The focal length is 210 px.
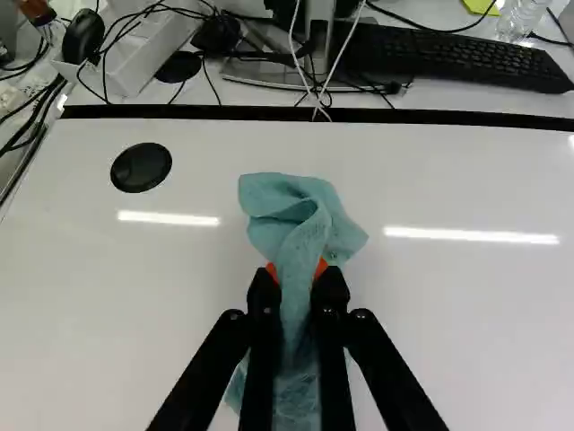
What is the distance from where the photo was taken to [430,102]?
1.187ft

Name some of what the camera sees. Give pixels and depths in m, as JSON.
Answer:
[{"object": "table", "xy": [466, 323], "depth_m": 0.241}]

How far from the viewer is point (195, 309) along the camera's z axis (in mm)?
242

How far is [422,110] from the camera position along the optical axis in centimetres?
35.6

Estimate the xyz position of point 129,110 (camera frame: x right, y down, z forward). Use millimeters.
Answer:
(-281, -190, 359)

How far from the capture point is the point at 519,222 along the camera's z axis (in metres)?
0.286

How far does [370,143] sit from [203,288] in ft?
1.035

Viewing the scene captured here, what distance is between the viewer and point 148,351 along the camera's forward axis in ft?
0.730

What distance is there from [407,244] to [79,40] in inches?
22.44

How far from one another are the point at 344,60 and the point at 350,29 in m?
0.084

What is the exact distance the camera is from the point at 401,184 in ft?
1.011

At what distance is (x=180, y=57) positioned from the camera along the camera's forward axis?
1.290 feet

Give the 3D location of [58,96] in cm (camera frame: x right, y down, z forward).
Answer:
(-42.2, -22.5, 36.5)

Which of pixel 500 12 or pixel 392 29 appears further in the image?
pixel 500 12

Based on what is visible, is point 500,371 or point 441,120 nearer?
point 500,371

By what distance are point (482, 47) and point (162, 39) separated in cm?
57.4

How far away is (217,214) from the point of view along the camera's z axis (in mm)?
289

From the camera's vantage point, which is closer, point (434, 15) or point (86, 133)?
point (86, 133)
